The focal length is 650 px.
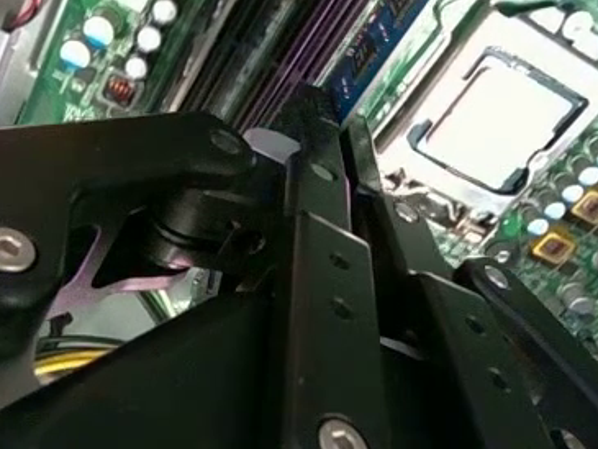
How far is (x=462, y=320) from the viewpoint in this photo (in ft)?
0.319

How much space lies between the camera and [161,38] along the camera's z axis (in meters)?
0.162

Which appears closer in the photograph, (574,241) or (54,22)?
(54,22)

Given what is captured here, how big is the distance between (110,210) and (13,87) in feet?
0.375

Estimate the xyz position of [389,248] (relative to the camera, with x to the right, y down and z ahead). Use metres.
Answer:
(0.016, 0.004, 0.118)

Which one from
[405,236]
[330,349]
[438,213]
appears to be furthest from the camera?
[438,213]

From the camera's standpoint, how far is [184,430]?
6.8 centimetres

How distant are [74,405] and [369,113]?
13.8 centimetres

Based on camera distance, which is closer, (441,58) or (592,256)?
(441,58)

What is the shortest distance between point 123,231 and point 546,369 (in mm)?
75

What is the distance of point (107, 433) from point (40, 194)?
34 mm

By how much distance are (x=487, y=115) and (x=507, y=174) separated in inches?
0.86

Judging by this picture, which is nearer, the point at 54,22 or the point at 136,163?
the point at 136,163

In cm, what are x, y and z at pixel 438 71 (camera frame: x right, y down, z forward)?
(3.8, -4.2, 17.5)

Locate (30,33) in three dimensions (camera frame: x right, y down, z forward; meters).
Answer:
(-0.077, -0.055, 0.179)

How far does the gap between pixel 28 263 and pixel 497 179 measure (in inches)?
6.03

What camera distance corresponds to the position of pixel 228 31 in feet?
0.534

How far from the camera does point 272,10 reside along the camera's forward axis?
163mm

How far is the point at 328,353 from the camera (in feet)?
0.255

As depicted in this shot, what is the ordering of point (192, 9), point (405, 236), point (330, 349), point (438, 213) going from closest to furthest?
point (330, 349), point (405, 236), point (192, 9), point (438, 213)

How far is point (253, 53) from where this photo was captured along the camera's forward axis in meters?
0.169

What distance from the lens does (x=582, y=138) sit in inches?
7.54

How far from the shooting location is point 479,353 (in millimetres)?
92
